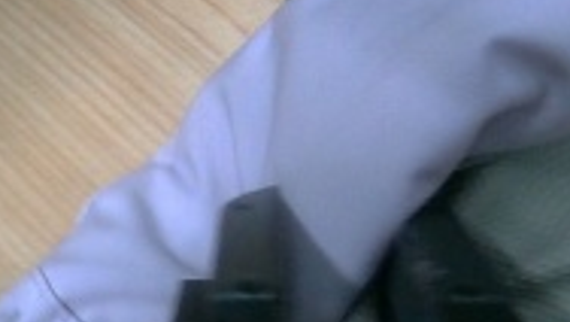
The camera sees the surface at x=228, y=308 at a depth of 7 cm.
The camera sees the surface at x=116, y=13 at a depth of 16 cm.
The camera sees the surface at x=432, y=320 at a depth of 8 cm.
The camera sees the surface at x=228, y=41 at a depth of 15 cm.
